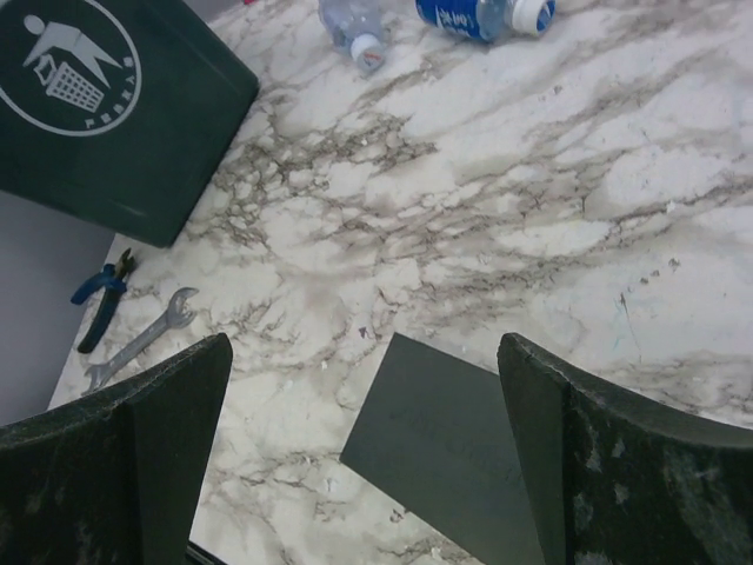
Q1. Is the white cap at [367, 50] less than 0.2 m away from the gripper tips or not? Write 1 for yes and 0 for no.
A1. 0

Q2. What lateral correction lines the TCP up with the bottle at [351, 22] (metres)? Count right as positive.
A2. -0.022

Q3. What is the remaining forward travel for the fingers to reach the bottle at [351, 22] (metres)?
A3. 0.439

